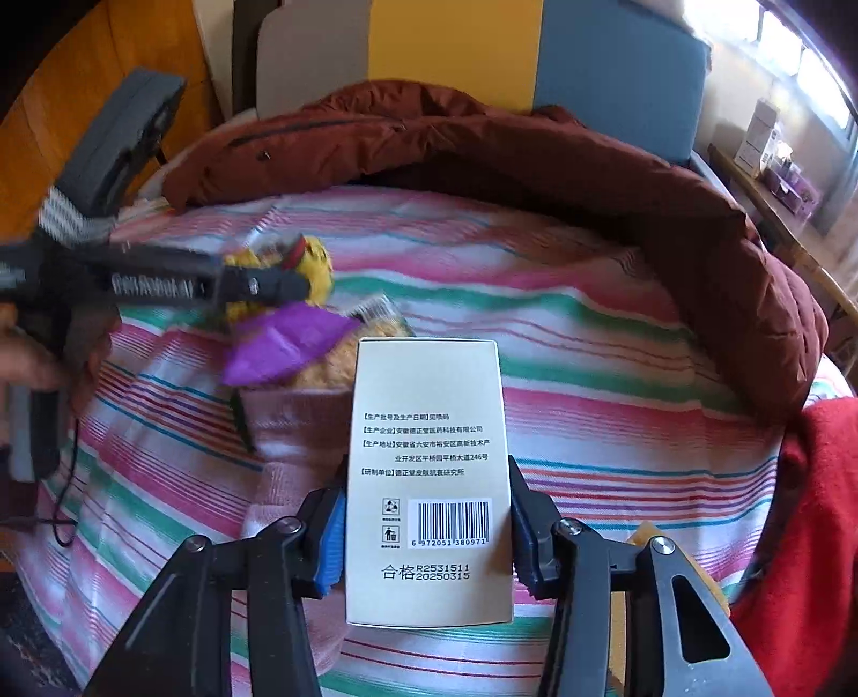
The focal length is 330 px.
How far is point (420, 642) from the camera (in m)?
0.11
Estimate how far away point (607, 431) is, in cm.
15.8
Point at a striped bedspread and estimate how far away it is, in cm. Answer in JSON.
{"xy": [623, 422], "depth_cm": 16.0}
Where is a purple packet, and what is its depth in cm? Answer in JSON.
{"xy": [260, 351], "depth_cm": 12.3}
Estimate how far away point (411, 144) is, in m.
0.22
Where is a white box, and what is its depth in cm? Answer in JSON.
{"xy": [427, 538], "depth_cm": 8.4}
